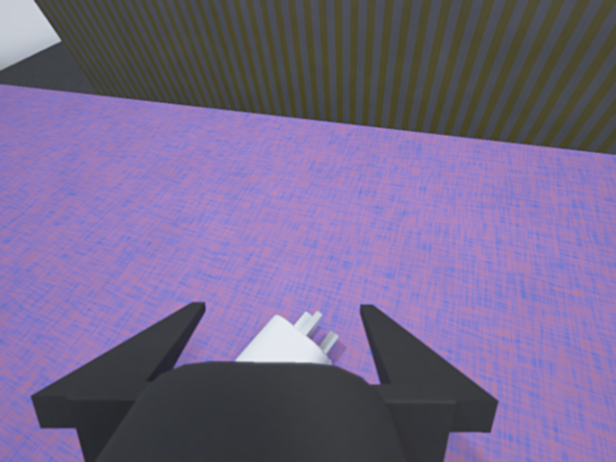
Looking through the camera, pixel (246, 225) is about 275 mm away.
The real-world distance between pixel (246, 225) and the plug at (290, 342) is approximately 139 mm.
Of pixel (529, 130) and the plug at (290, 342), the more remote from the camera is pixel (529, 130).
